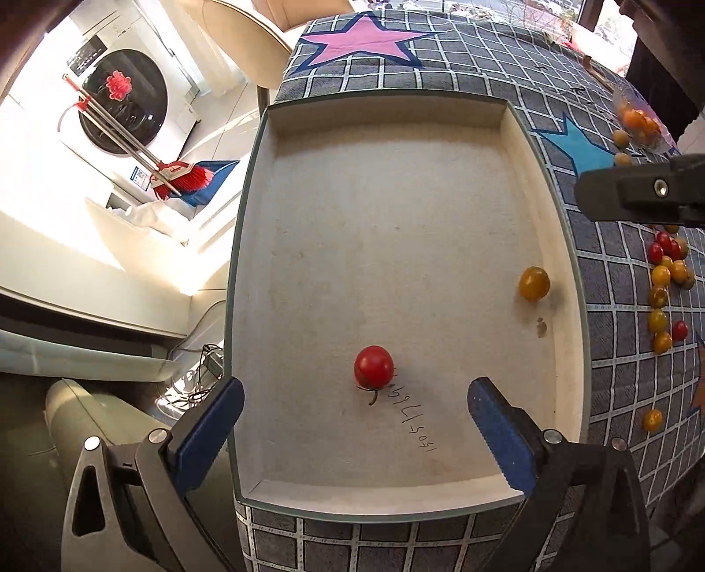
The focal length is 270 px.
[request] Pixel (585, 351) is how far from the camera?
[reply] 118 millimeters.
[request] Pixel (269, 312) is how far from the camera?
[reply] 175 millimeters.
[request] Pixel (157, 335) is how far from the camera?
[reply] 684 millimeters.
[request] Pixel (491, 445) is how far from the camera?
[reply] 79 millimeters.
